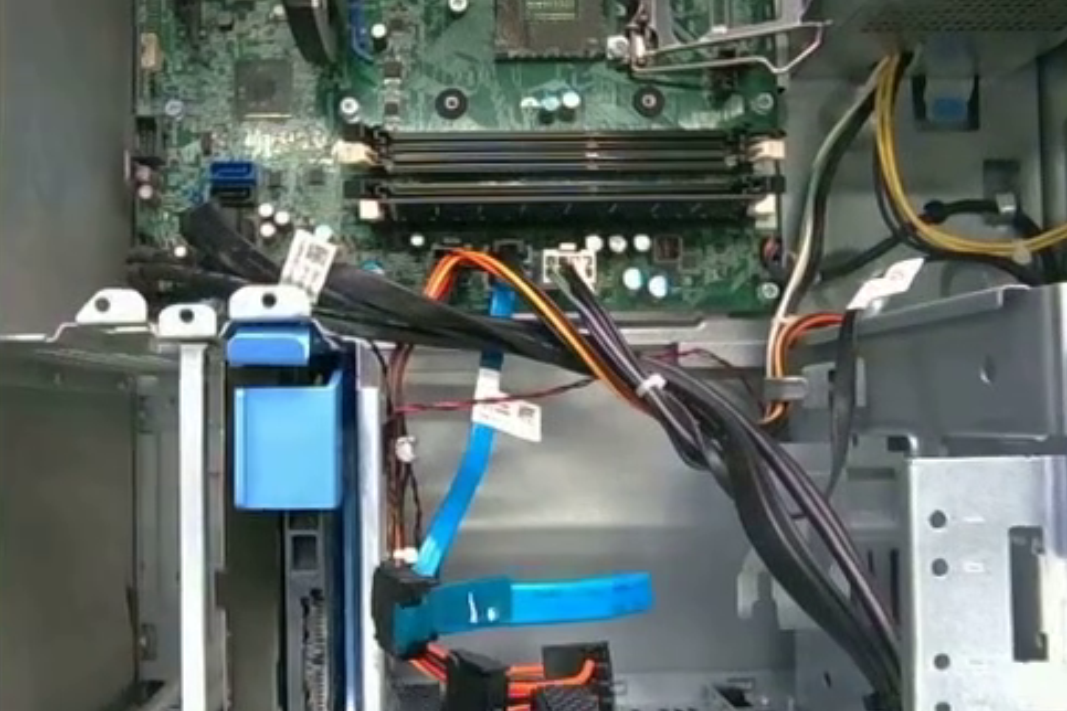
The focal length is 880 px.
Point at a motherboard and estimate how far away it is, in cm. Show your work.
Pixel: (411, 54)
Edge pixels: (138, 76), (779, 82)
Apparent size = √((779 − 138)² + (82 − 76)²) = 641 px
Physical size ≈ 24.4 cm
Distance = focal length × physical size / apparent size = 880 × 24.4 / 641 = 33.5 cm
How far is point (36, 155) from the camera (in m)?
0.24
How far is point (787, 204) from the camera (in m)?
0.34
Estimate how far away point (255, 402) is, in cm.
18.9
